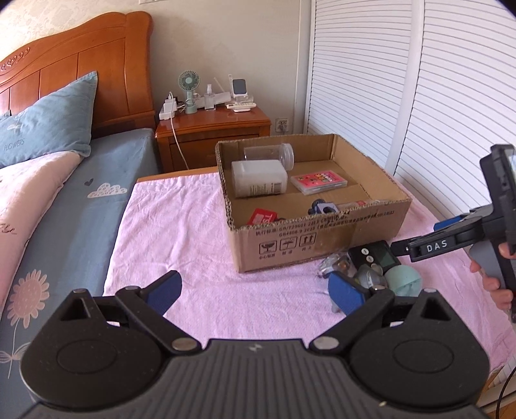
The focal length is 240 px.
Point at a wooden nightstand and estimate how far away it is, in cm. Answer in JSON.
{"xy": [197, 131], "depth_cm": 89.0}
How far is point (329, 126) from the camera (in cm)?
111.0
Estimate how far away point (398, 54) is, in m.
0.533
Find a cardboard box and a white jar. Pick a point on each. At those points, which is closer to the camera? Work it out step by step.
Cardboard box: at (303, 238), depth ≈ 27.1 cm
White jar: at (255, 178), depth ≈ 36.5 cm
Depths: 27.1 < 36.5
Answer: cardboard box
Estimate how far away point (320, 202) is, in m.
0.305
